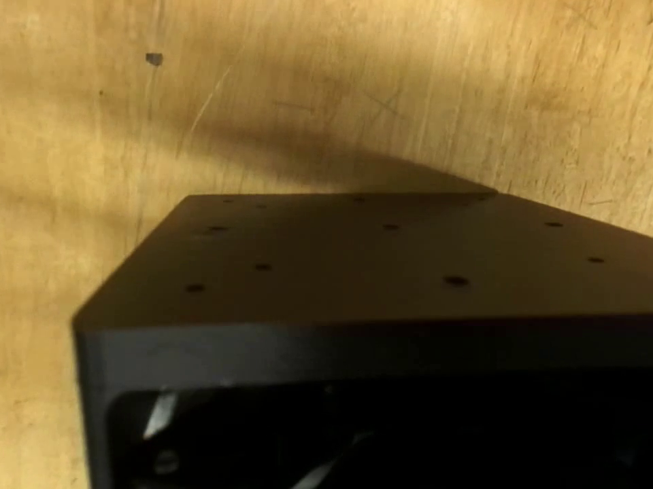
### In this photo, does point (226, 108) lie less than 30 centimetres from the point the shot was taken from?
Yes.

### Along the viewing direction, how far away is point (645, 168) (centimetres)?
22.4 centimetres.

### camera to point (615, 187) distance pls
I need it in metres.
0.225 metres.

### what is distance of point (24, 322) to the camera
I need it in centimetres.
20.7 centimetres.

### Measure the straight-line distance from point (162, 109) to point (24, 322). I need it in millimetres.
108 millimetres.

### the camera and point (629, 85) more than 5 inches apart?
Yes.

